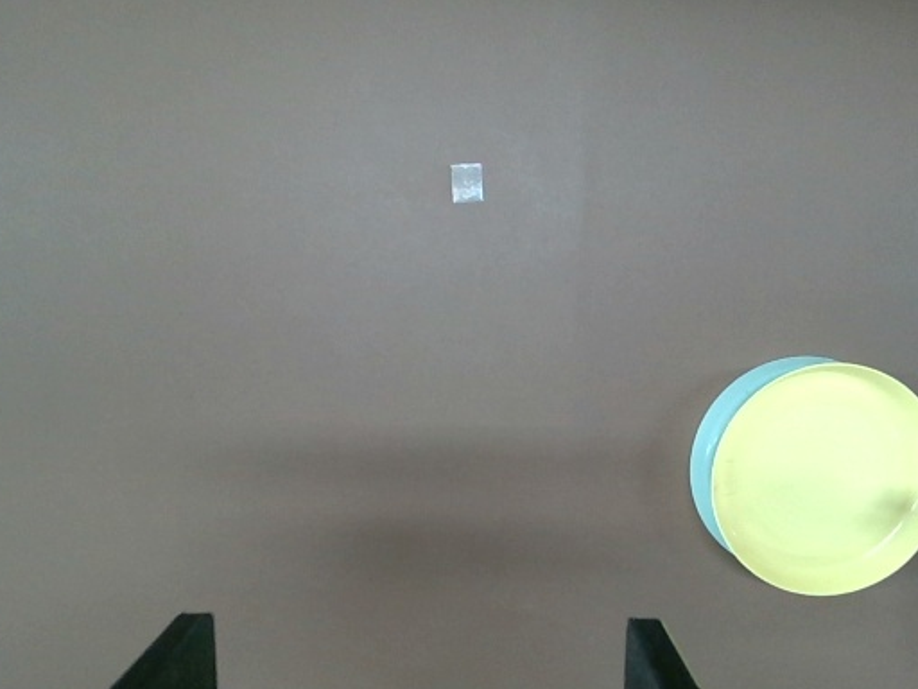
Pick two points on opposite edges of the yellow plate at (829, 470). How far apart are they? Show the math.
Physical span: about 17.9 cm
Edges: (780, 380), (879, 579)
Span in the image = sqrt((879 - 780)^2 + (579 - 380)^2) = 222 px
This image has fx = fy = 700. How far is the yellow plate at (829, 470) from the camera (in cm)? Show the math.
Depth = focal length * physical span / span in the image = 700 * 17.9 / 222 = 56.4 cm
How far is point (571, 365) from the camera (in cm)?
56.2
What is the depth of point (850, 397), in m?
0.538
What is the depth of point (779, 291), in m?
0.555
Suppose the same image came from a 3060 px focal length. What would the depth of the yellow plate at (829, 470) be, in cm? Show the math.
Depth = focal length * physical span / span in the image = 3060 * 17.9 / 222 = 246.7 cm
